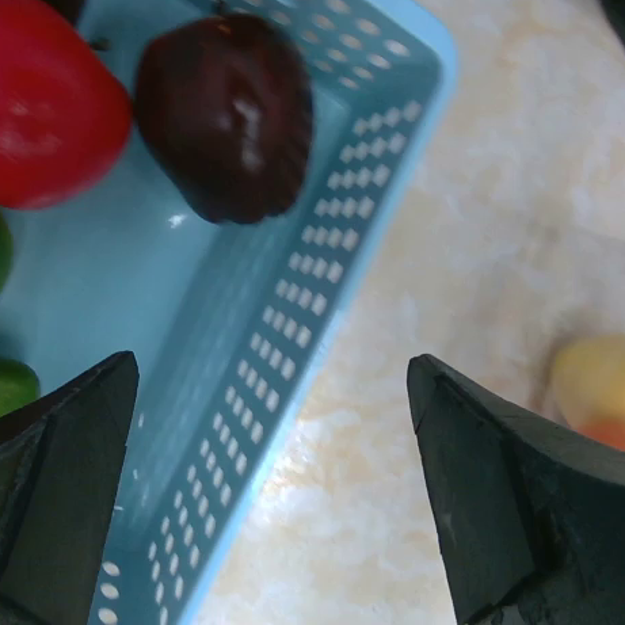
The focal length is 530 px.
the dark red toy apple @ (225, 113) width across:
7 centimeters
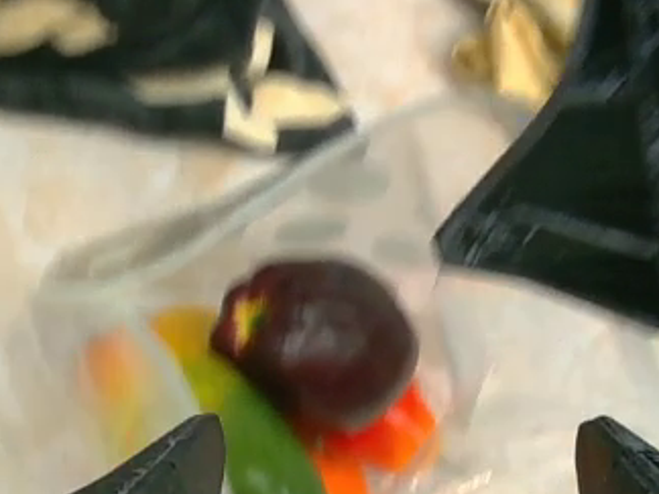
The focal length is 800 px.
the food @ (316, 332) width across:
8 centimeters
